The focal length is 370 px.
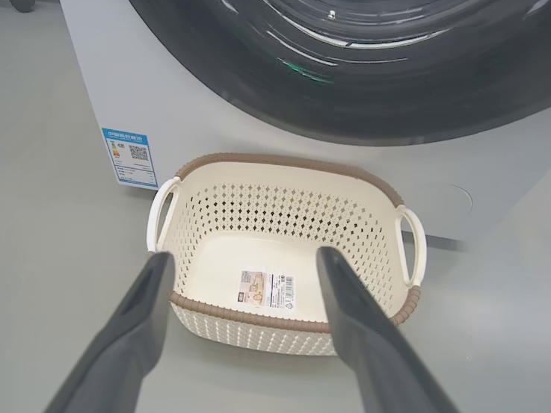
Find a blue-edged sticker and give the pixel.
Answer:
(129, 157)

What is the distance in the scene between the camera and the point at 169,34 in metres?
0.354

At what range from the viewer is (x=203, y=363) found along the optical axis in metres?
0.443

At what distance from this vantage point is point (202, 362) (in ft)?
1.451

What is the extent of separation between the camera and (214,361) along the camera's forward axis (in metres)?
0.448

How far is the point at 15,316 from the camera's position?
399 mm

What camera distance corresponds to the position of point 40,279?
43.4 cm

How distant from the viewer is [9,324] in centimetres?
39.1

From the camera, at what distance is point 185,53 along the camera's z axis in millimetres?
368

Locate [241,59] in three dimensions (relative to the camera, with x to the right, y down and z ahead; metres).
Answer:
(-0.034, -0.149, 0.370)

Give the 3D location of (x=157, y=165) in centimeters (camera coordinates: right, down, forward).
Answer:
(-17.1, -6.0, 51.7)

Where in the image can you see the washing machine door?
[395, 103]
